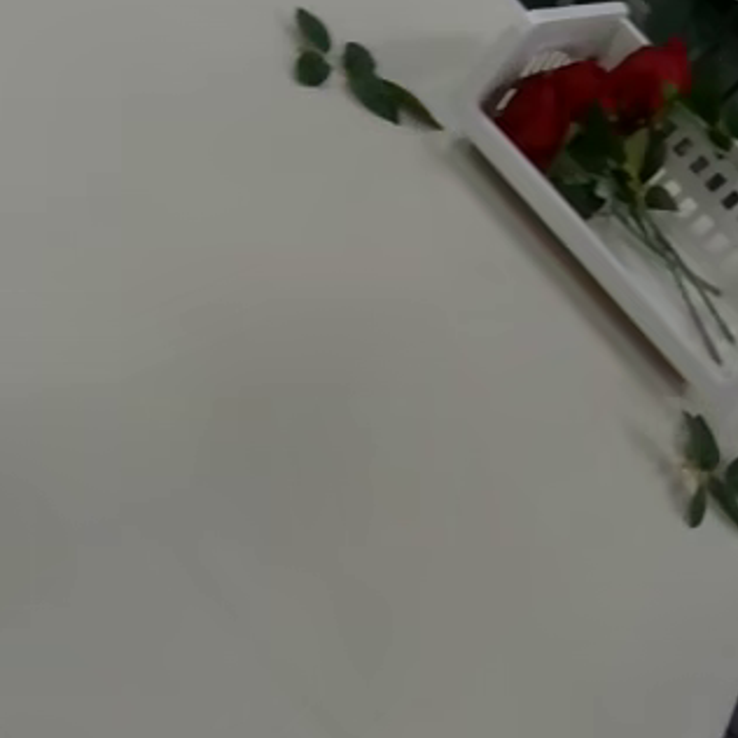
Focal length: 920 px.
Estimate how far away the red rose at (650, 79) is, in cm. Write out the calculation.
True size ≈ 6.2 cm
Edges: (638, 49), (662, 110)
Size in pixels = √((662 − 638)² + (110 − 49)²) = 66 px
Depth = focal length × true size / size in pixels = 920 × 6.2 / 66 = 86.4 cm
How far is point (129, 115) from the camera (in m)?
0.585
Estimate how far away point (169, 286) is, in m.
0.523
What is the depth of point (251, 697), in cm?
41.0
